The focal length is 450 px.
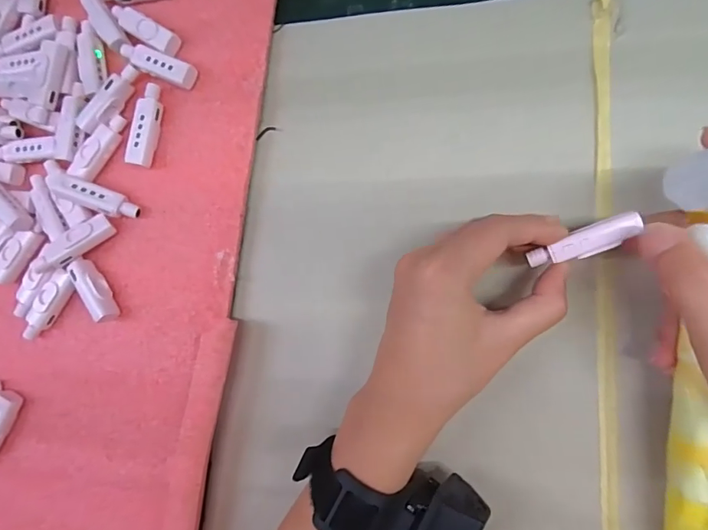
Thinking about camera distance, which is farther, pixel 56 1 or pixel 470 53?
pixel 56 1

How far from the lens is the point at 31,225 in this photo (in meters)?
0.311

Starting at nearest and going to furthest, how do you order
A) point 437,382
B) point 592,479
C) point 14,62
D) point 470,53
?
1. point 437,382
2. point 592,479
3. point 470,53
4. point 14,62

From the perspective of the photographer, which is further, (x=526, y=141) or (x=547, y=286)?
(x=526, y=141)

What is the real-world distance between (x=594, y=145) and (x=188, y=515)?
336mm

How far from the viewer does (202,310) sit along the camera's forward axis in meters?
0.296

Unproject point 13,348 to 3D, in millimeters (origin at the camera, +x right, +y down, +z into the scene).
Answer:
(-246, 60, 322)

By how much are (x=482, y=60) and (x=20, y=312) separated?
35.9 cm

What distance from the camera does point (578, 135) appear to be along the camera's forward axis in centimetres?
27.5

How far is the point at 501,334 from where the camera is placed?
0.226 m

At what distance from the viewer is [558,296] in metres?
0.233

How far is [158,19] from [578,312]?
0.347m

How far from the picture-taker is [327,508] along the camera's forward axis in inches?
9.18

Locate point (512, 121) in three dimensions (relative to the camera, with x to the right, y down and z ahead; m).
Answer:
(0.102, -0.093, 0.289)

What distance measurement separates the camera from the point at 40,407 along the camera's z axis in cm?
31.6

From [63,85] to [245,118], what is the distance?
5.35 inches

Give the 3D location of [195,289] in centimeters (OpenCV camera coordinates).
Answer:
(-10.7, 1.6, 29.9)

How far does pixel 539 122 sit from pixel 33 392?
39.2 centimetres

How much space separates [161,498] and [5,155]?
0.266 metres

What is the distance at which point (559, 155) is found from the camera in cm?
27.9

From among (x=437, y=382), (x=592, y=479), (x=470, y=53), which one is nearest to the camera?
(x=437, y=382)

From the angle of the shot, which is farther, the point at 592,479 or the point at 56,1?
the point at 56,1

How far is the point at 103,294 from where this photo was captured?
301 mm
